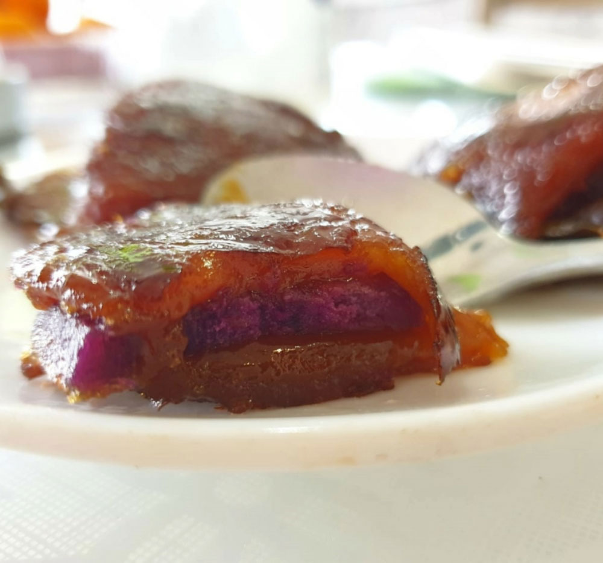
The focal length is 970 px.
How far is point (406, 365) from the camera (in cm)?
14.7
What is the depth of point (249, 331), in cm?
14.4
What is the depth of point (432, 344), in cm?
14.6
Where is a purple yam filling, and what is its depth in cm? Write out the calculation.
Position in the image: (222, 329)
Endpoints: (38, 356), (412, 298)
Apparent size = sqrt((412 - 38)**2 + (356 - 298)**2) = 378 px
Actual size ~ 5.6 cm
Distance from the camera = focal length * actual size / apparent size = 970 * 5.6 / 378 = 14.4 cm
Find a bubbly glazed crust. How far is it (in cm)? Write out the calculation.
Position in the image: (240, 306)
Endpoints: (30, 298), (489, 324)
Apparent size = sqrt((489 - 30)**2 + (324 - 298)**2) = 460 px
Actual size ~ 6.8 cm
Distance from the camera = focal length * actual size / apparent size = 970 * 6.8 / 460 = 14.3 cm
